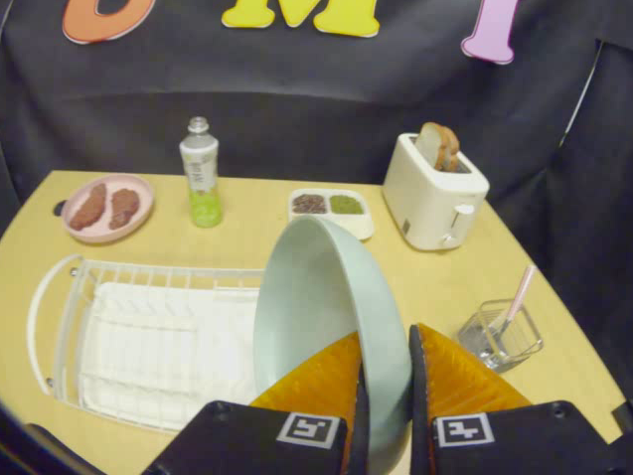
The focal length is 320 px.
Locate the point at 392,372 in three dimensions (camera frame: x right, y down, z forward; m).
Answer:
(0.023, 0.056, 0.102)

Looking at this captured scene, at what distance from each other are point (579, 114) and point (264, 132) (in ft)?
3.132

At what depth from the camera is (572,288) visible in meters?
0.749

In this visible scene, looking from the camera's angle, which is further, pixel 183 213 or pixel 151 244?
pixel 183 213

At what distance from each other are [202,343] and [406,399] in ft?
1.214

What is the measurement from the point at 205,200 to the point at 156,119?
328 mm

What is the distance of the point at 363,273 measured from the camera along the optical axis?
0.427 ft

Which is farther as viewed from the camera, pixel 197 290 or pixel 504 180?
pixel 504 180

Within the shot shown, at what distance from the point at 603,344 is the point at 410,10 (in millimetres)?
1147

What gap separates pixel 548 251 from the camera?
2.875 ft

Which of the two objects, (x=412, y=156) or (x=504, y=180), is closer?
(x=412, y=156)

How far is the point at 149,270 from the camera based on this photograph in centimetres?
43.4

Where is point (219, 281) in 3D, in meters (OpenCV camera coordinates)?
(-0.153, 0.079, 0.476)

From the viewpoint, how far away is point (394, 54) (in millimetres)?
596

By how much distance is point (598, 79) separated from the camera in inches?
22.06

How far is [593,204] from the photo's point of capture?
66.8cm

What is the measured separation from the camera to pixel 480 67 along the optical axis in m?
0.613
